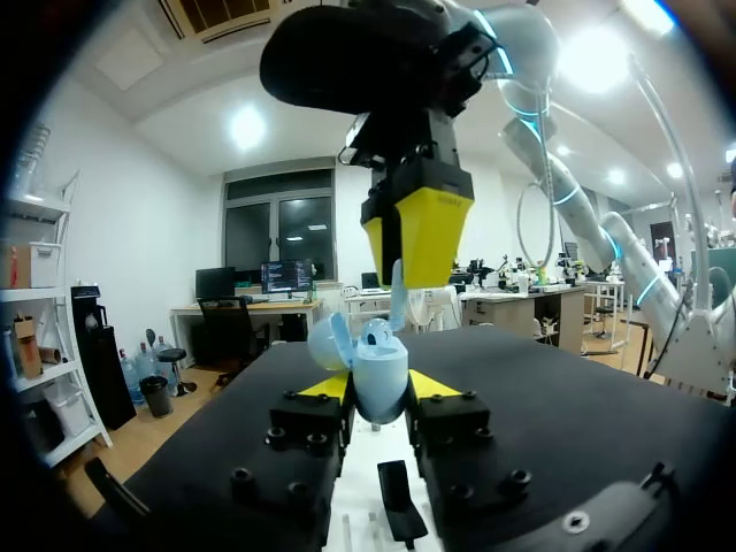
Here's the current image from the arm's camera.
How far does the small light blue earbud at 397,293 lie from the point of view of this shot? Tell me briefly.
10.4 centimetres or so.

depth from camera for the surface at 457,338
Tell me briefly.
Somewhere near 60.5 centimetres.

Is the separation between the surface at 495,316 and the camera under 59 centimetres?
No

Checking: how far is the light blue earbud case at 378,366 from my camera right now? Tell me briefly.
Approximately 10.5 centimetres.

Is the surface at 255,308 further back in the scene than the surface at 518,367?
Yes

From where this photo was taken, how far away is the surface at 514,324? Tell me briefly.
I'd estimate 148.8 centimetres.

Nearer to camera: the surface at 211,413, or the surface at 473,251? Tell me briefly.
The surface at 211,413 is in front.

